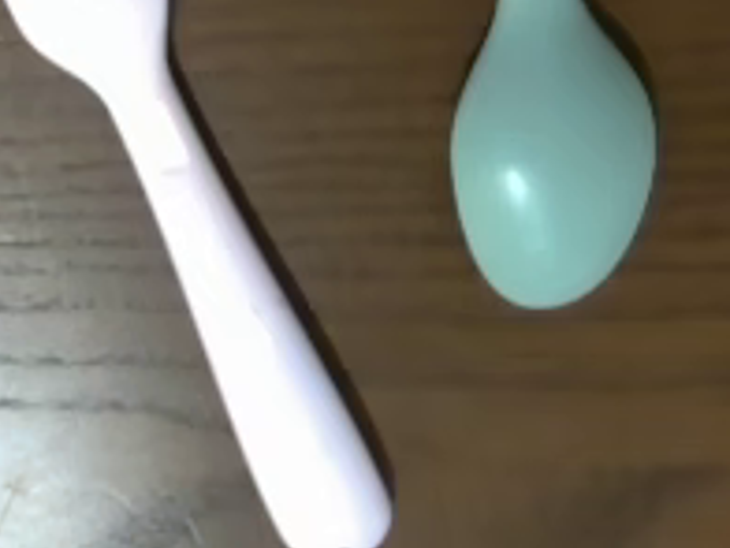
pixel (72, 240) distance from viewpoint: 21 centimeters
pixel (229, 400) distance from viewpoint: 23 centimeters
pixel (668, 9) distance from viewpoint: 22 centimeters
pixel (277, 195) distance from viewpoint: 22 centimeters
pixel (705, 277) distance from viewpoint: 24 centimeters
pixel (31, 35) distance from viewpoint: 19 centimeters
